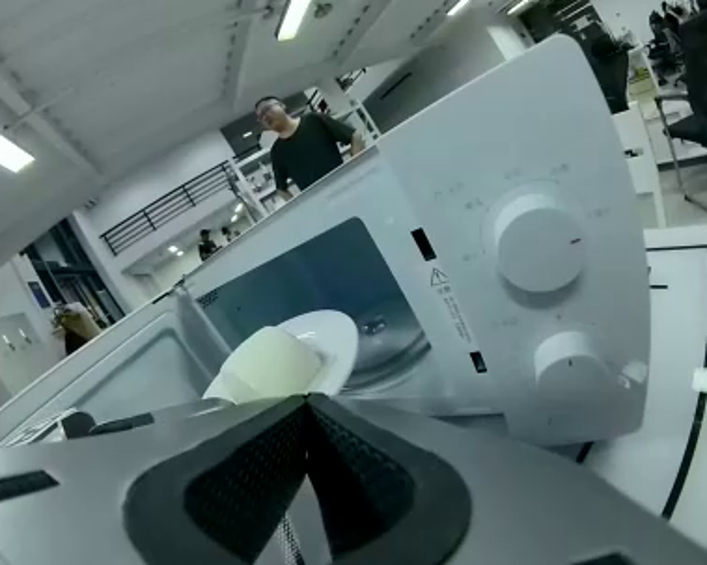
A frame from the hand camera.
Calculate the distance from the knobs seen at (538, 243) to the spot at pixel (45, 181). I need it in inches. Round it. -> 154
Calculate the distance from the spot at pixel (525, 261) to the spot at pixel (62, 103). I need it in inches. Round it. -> 119
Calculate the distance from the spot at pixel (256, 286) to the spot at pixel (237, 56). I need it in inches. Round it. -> 124
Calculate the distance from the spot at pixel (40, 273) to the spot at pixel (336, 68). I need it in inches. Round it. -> 237
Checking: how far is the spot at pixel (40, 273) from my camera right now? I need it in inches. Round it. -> 115
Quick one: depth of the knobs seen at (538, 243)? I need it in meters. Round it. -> 0.11
